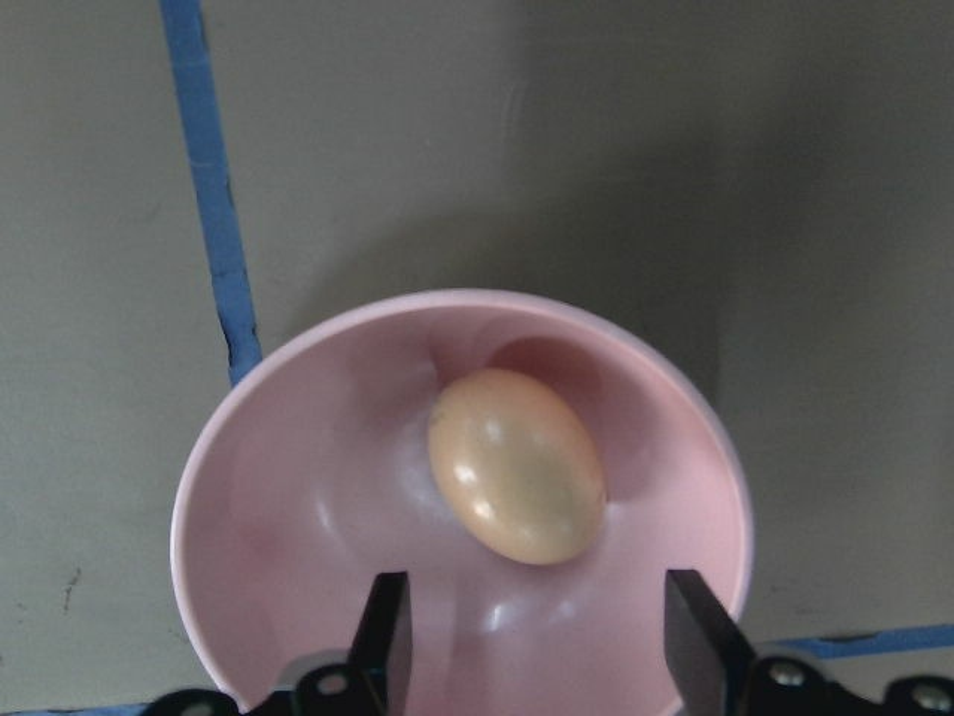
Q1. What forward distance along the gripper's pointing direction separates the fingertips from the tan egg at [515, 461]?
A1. 1.8 cm.

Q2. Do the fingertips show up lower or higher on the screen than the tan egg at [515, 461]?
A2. Lower.

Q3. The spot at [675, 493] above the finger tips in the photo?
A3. Yes.

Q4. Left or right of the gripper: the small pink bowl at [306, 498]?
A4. Left!

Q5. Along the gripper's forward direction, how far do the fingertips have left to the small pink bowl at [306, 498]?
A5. About 3.5 cm.

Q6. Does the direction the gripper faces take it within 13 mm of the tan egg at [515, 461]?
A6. No.

